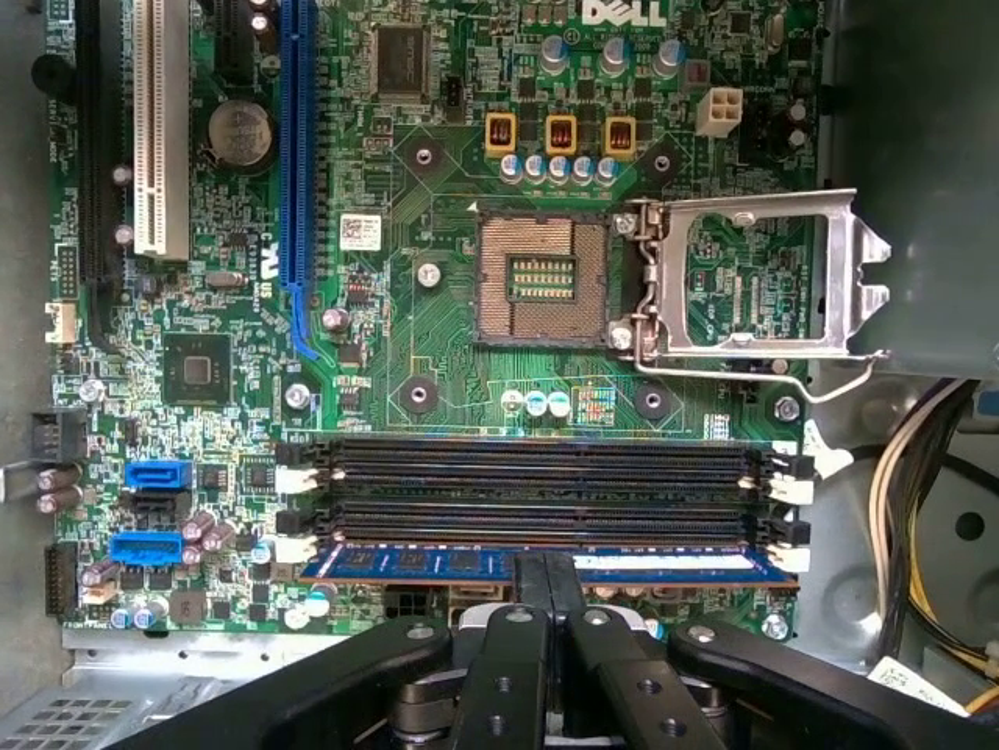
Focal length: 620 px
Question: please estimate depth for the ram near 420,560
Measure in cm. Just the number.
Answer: 18.4

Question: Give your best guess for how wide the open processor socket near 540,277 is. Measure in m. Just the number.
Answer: 0.039

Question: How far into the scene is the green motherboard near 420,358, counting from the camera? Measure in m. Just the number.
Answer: 0.198

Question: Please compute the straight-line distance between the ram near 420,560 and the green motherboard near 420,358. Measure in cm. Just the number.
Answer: 6.2

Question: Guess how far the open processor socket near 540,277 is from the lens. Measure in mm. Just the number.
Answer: 196

